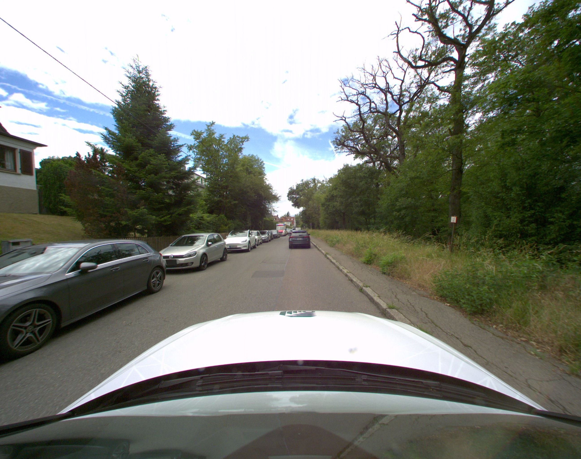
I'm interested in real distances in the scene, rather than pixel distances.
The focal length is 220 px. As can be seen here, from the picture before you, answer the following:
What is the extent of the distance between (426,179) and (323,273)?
9.76 meters

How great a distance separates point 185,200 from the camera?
11864 mm

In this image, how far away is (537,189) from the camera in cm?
735

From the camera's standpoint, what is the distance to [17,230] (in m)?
9.66

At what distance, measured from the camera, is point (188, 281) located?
22.0 ft

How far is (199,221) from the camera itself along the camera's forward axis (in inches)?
744

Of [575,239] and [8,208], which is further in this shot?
[8,208]

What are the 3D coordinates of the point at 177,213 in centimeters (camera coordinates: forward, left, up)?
(1207, 651, 80)

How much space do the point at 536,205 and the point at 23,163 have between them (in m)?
25.4

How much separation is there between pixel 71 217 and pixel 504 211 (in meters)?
22.2

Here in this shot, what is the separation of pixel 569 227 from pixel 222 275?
11.7 metres

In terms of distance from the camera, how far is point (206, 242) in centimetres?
933

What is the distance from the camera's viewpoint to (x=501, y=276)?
3.53 metres

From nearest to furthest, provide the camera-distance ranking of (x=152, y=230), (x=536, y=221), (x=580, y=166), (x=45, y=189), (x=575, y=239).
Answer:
(x=580, y=166), (x=575, y=239), (x=536, y=221), (x=152, y=230), (x=45, y=189)

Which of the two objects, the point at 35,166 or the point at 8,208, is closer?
the point at 8,208

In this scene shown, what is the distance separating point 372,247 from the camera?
10871mm

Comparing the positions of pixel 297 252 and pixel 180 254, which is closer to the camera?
pixel 180 254

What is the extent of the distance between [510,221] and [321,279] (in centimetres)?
683

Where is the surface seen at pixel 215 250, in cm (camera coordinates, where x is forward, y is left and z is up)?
(993, 361, -99)

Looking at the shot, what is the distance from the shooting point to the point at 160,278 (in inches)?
226

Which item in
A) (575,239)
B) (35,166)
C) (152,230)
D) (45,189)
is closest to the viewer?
(575,239)

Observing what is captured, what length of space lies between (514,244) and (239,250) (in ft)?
44.8

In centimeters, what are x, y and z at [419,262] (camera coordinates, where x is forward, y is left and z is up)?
(600, -346, -93)
